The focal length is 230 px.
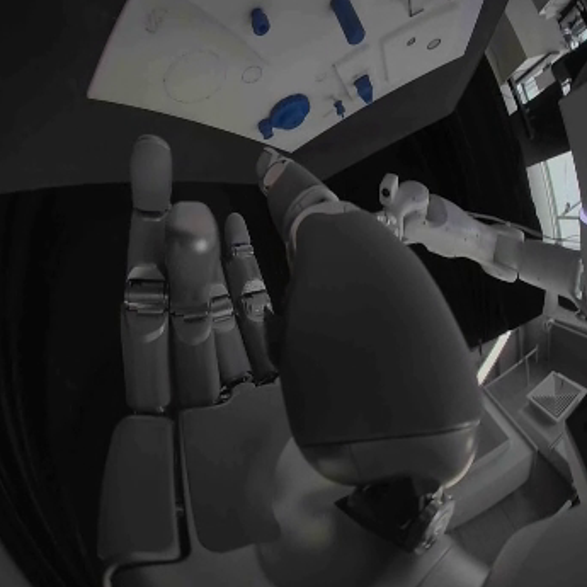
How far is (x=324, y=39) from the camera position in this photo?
0.176 metres

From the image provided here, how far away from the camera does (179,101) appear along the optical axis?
0.185 metres

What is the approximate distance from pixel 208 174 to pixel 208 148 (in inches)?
3.01

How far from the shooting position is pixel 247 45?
153 millimetres

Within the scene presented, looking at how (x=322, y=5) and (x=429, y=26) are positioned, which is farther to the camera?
(x=429, y=26)

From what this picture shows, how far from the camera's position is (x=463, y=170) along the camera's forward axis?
3.580 feet

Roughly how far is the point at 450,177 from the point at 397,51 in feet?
4.174

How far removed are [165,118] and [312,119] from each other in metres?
0.246

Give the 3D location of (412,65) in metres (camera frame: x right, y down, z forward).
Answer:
(0.193, -0.282, 0.256)

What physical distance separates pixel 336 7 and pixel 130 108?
0.691ft

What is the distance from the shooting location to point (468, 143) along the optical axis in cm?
102.2

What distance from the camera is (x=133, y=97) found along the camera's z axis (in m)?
0.149

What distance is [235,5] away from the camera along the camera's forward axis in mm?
104

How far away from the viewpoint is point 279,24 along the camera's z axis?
0.134 m

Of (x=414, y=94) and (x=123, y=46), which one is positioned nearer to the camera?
(x=123, y=46)

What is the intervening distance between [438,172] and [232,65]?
1422 millimetres

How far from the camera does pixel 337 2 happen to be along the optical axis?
120 millimetres

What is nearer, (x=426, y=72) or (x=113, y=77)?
(x=113, y=77)

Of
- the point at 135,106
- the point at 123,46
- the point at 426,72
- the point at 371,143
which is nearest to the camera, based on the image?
the point at 123,46

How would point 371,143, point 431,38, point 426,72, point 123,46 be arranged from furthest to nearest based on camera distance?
point 371,143 > point 426,72 > point 431,38 > point 123,46

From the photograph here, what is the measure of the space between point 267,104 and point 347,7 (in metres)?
0.161

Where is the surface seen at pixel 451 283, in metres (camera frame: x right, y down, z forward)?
(0.993, -0.019, 1.245)

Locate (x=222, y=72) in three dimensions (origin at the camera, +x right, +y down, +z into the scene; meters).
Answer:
(-0.073, -0.172, 0.175)
